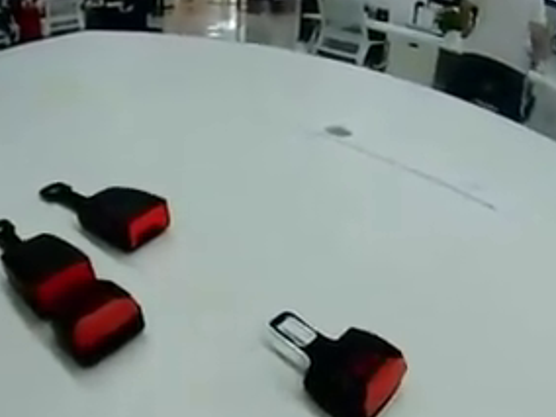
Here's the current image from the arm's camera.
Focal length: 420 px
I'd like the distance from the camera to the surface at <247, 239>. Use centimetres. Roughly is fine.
The depth is 39 cm.
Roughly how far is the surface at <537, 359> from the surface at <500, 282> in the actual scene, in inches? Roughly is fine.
Just about 4 in.
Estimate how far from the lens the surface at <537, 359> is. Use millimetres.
That's 297 mm.
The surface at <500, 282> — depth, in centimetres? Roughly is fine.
I'd say 39 cm.
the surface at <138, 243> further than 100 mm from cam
yes
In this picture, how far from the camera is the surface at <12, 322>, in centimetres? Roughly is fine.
I'd estimate 25 cm.
